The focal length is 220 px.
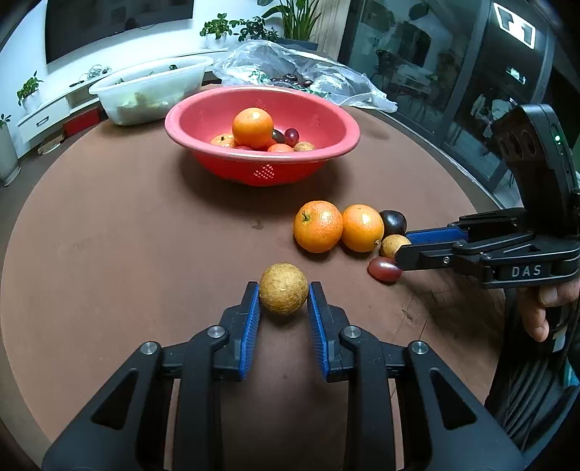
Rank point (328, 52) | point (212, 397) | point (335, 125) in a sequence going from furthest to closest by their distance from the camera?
point (328, 52) → point (335, 125) → point (212, 397)

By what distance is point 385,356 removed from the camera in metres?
0.070

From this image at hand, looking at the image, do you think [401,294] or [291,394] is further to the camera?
[401,294]

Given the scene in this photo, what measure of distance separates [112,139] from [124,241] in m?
0.229

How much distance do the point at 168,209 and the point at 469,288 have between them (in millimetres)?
302

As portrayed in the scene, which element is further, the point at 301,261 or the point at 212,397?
the point at 301,261

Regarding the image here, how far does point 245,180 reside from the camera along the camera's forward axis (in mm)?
185

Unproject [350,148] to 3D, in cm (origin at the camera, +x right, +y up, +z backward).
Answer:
(5.1, 7.2, -17.3)

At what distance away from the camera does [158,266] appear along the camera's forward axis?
0.464ft

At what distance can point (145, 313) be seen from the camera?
11.9 centimetres

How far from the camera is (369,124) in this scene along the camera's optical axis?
0.383 m

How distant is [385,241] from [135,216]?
215 millimetres

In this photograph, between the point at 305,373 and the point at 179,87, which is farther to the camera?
the point at 179,87

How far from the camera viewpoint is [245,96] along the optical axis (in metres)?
0.254

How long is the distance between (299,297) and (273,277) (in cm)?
1.7

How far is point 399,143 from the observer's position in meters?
0.356

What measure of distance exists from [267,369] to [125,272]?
0.397 feet

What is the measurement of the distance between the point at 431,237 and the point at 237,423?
19.4 centimetres

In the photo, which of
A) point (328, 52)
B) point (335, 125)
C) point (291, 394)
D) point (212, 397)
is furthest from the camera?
point (328, 52)

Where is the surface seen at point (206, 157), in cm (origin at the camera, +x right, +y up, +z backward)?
(-6.7, 6.3, -16.6)

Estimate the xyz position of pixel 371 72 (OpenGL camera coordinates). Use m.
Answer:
(1.047, 2.038, -2.139)

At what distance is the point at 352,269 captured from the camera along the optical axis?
16.7 centimetres

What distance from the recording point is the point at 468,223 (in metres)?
0.149
